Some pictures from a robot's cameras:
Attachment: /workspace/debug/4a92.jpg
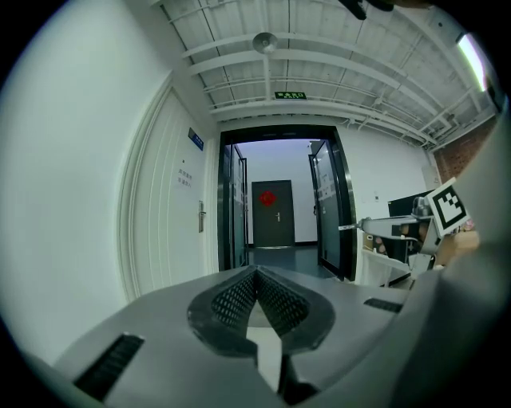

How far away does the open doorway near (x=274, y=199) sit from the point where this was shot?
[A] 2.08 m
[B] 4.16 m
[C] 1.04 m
B
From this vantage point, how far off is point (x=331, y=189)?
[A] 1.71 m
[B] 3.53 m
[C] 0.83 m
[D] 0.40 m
A
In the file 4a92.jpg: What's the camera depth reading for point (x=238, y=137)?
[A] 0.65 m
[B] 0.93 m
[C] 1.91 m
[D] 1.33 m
C
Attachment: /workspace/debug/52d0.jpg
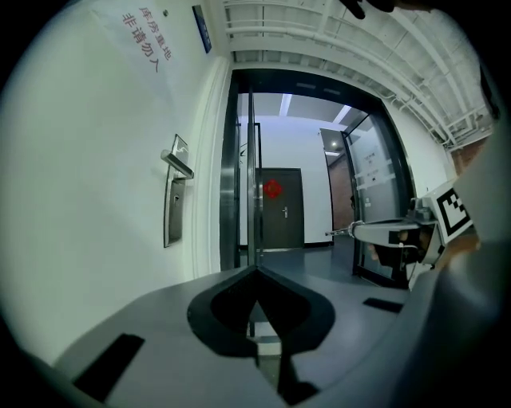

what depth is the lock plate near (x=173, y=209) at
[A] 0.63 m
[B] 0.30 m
B
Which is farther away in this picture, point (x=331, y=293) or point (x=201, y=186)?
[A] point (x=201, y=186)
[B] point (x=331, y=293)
B
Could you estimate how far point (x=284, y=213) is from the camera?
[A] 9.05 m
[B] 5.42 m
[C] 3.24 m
C
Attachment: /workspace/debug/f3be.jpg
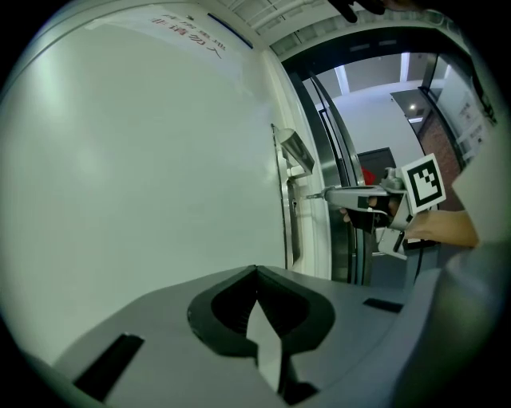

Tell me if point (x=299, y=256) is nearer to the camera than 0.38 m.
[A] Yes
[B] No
A
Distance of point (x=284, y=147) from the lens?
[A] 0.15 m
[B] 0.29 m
A
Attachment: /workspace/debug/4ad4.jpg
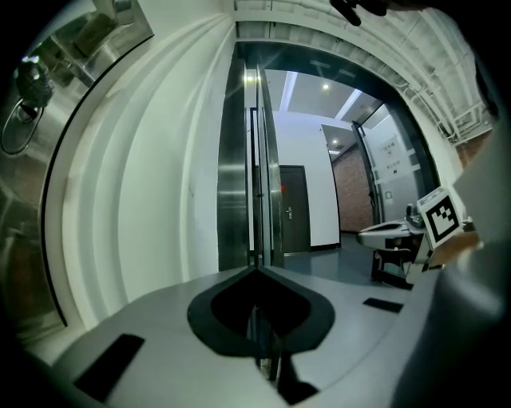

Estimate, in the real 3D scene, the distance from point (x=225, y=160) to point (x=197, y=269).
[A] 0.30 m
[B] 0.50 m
A
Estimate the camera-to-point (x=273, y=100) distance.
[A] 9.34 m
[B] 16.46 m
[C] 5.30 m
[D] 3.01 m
D
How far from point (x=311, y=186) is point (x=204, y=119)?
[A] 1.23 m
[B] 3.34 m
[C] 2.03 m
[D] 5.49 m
B
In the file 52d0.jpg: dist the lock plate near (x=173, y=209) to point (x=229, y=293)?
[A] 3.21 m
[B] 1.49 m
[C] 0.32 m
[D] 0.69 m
C
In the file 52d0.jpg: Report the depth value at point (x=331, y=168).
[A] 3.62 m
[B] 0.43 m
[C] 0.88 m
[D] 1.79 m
A
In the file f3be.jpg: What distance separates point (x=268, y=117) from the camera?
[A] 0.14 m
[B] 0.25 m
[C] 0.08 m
B
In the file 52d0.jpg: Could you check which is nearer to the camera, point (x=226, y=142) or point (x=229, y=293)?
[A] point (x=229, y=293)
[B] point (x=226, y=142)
A
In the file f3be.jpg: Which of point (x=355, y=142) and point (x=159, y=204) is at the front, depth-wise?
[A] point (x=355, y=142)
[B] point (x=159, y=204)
B
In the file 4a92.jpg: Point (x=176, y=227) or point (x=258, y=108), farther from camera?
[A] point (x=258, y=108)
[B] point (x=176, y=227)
A
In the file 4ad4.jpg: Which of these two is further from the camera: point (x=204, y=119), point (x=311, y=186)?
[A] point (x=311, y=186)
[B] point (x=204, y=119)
A
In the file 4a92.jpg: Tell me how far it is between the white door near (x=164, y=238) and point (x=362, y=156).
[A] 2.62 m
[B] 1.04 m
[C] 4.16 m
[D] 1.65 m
A
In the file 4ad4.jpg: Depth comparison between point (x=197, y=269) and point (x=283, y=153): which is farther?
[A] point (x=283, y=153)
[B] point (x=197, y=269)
A
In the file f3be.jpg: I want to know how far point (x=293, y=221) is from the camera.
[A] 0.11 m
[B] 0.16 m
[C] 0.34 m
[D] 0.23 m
D
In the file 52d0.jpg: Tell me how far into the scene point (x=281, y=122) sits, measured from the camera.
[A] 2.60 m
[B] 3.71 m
B
